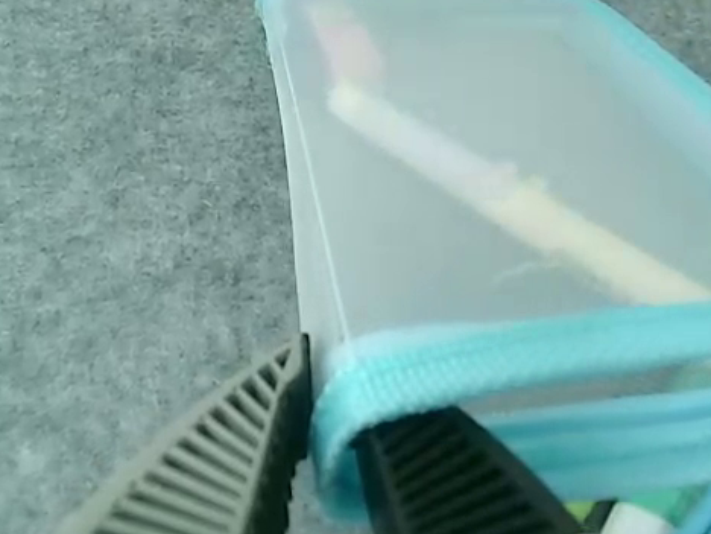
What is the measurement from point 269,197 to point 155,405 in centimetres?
7.0

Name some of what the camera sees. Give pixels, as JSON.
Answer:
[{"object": "translucent teal-zipped pouch", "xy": [514, 165]}]

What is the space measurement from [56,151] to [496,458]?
0.172 meters

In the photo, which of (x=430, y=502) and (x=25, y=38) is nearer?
(x=430, y=502)

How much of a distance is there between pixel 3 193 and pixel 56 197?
14mm

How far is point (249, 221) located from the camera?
207mm

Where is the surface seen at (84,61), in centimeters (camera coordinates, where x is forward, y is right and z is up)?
(23.2, -8.9, 6.8)

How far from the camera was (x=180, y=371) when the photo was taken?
0.611 feet

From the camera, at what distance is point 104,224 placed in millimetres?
202

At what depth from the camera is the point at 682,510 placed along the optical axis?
0.160m

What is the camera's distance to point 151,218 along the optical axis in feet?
0.671

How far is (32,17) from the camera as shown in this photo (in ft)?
0.779

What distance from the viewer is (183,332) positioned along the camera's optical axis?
191 mm

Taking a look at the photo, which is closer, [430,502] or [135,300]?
[430,502]

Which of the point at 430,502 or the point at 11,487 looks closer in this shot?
the point at 430,502

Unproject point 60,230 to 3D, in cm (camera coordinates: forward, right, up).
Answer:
(20.0, -8.4, 1.0)

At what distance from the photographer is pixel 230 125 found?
0.225 metres

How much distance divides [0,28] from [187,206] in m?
0.095
